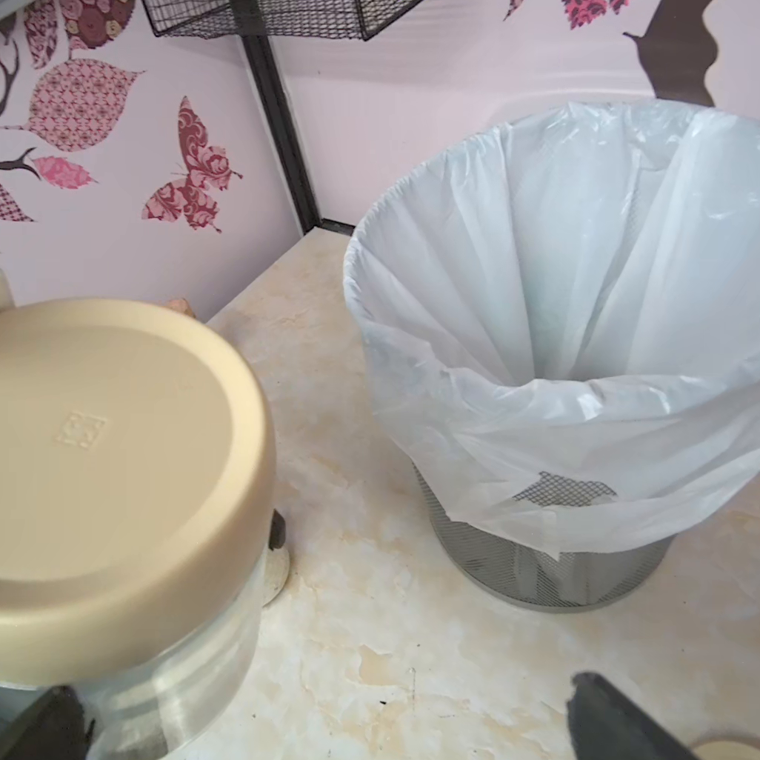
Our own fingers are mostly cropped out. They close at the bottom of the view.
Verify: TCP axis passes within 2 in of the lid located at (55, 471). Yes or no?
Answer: no
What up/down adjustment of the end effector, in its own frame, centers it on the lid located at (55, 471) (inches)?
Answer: Shift 1.5 in up.
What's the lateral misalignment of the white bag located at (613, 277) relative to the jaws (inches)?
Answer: Close to 8.7 in to the right.
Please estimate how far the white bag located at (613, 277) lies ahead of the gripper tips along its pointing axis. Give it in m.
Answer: 0.335 m ahead.
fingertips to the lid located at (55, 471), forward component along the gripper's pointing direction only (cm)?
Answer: Looks like 1.9 cm.
